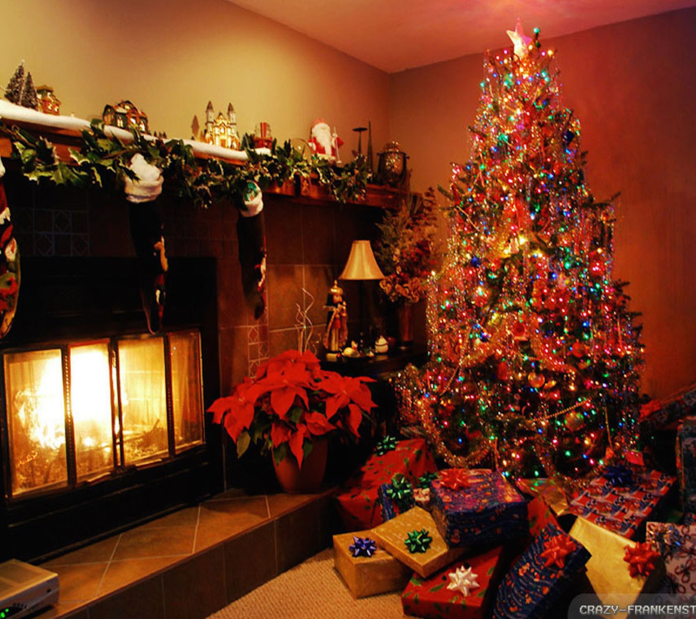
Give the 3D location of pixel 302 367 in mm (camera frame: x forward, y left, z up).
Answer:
(2814, 200, -259)

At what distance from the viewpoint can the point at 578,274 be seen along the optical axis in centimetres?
281

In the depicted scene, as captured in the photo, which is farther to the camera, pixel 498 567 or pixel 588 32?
pixel 588 32

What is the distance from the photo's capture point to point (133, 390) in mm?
2637

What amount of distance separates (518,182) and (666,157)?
1112mm

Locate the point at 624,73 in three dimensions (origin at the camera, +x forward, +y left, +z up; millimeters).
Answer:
(3506, -1532, 1307)

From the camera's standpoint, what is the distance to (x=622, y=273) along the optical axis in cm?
358

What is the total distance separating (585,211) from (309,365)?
1459 millimetres

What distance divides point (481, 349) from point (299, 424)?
90cm

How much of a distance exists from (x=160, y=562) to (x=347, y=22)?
276cm

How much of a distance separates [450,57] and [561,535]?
120 inches

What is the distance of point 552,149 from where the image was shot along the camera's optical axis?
289cm

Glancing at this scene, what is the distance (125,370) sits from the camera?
260cm

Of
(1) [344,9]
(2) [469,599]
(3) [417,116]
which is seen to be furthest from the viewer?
(3) [417,116]

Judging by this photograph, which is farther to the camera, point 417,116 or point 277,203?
point 417,116

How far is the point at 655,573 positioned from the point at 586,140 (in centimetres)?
247

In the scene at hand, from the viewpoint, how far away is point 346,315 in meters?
3.56

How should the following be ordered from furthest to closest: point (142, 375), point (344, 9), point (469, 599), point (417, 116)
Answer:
point (417, 116)
point (344, 9)
point (142, 375)
point (469, 599)

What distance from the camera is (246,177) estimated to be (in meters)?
2.64

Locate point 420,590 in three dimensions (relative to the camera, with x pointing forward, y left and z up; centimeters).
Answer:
(224, -26, -99)

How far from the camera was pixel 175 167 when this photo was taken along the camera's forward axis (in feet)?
7.72

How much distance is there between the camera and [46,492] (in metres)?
2.31

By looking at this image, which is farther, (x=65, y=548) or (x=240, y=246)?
(x=240, y=246)
